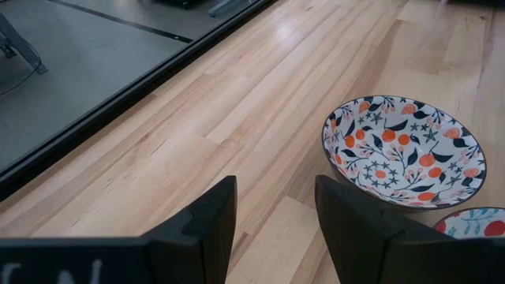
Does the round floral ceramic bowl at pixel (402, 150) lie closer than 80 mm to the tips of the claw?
no
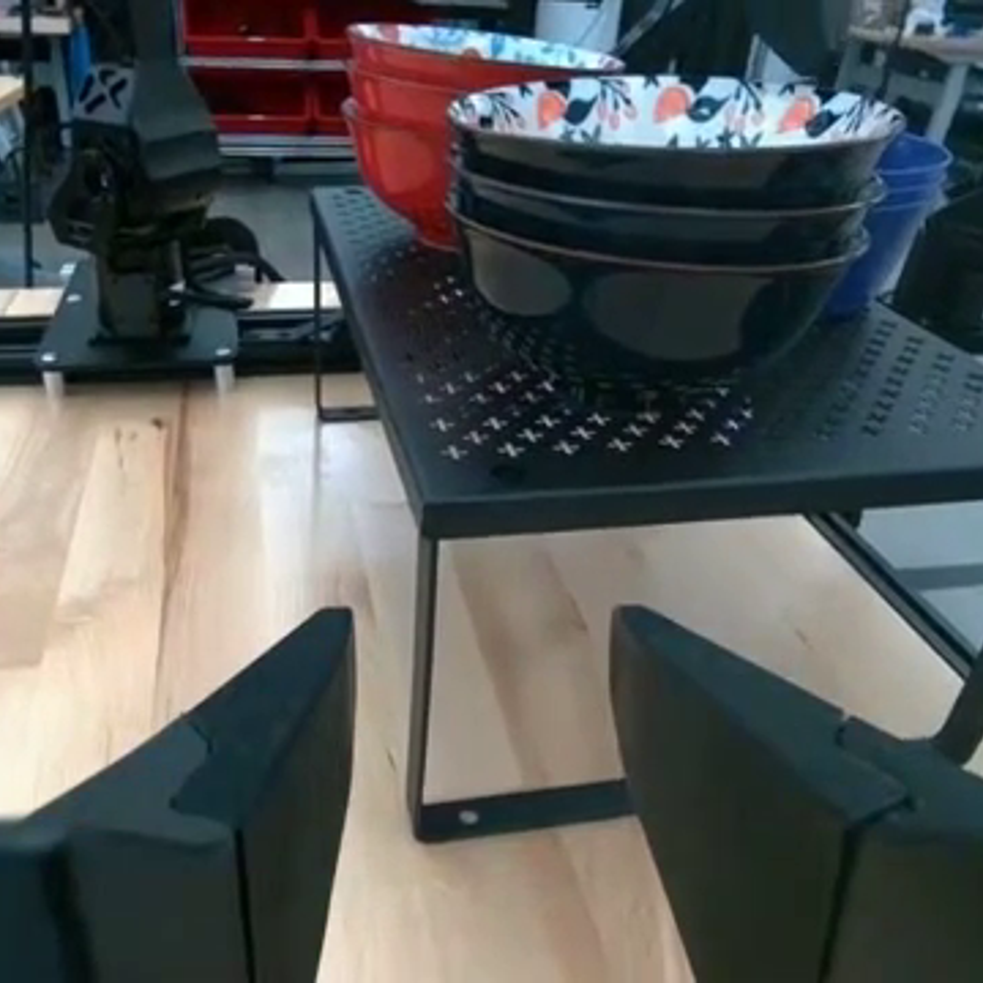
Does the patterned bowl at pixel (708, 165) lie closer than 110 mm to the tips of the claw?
no
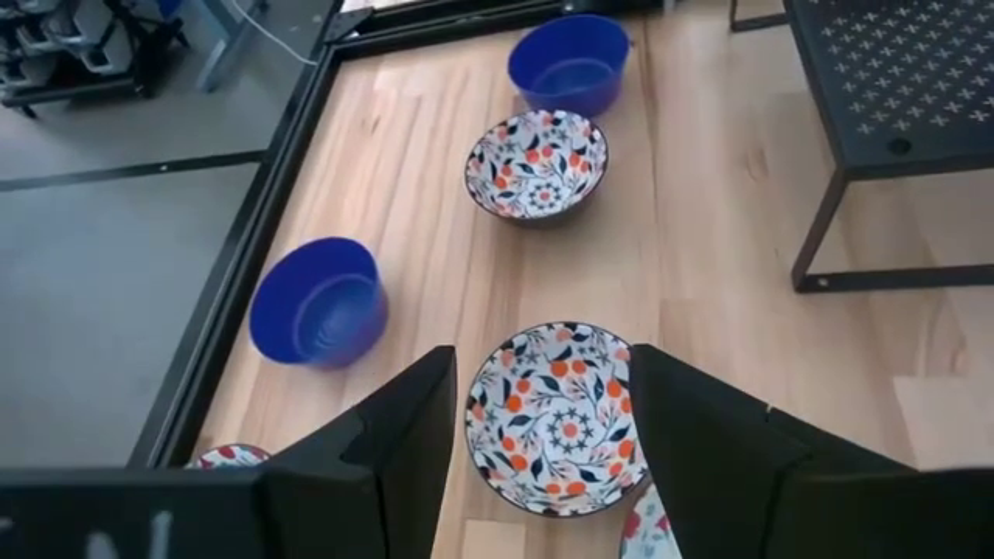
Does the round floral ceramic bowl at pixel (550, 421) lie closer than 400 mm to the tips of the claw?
yes
